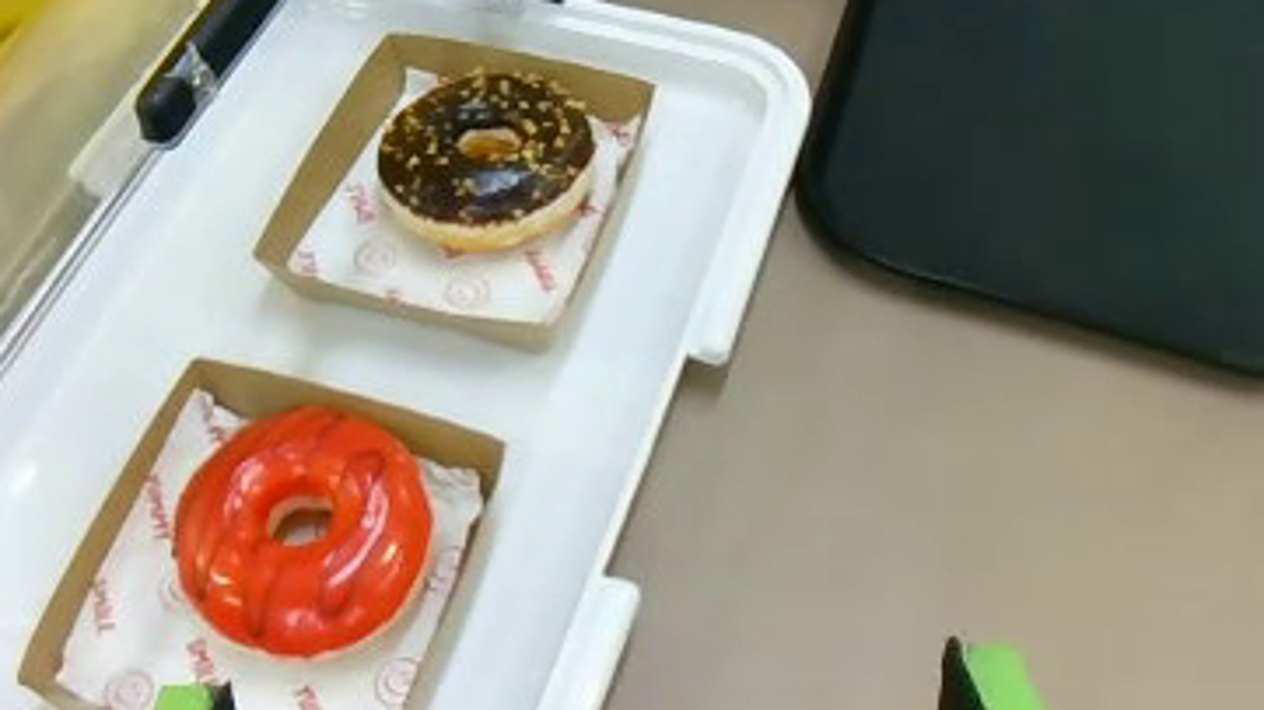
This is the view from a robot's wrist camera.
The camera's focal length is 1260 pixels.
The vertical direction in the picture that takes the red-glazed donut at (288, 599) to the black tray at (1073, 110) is up.
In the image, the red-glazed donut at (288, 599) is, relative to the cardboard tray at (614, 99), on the left.
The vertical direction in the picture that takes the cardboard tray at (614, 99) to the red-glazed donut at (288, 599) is down.
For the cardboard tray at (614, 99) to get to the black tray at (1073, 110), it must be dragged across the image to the right.
